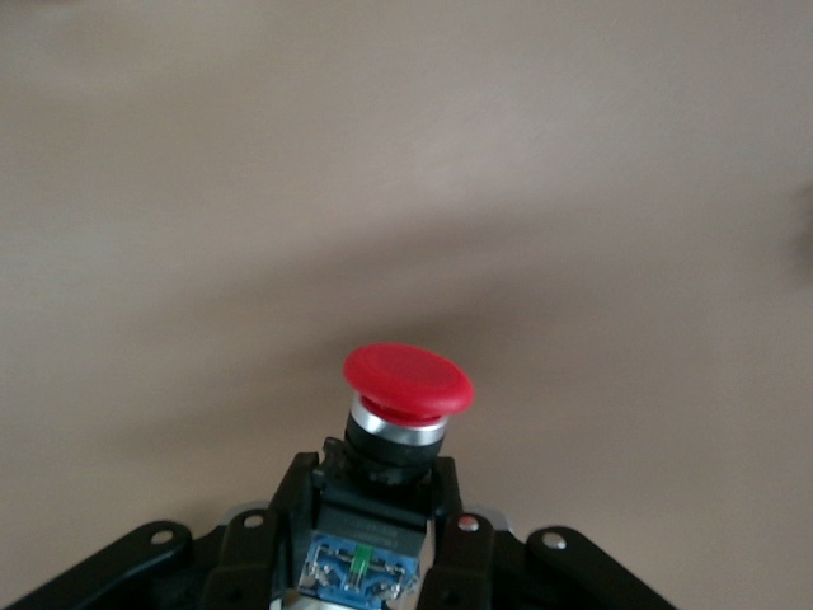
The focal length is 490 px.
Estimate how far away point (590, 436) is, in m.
0.436
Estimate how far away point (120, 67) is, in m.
0.391
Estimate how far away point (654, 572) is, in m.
0.464
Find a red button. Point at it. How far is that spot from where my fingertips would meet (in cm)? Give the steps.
Where the fingertips would meet: pixel (377, 486), depth ≈ 16.4 cm
Red button: pixel (410, 386), depth ≈ 13.6 cm
Ahead = object depth − fingertip depth = 13.6 − 16.4 = -2.8 cm
Right of the fingertips ≈ 1.1 cm
Down from the fingertips ≈ -3.8 cm
Straight-line distance = √(ahead² + right² + down²) = √((-2.8)² + 1.1² + (-3.8)²) = 4.8 cm
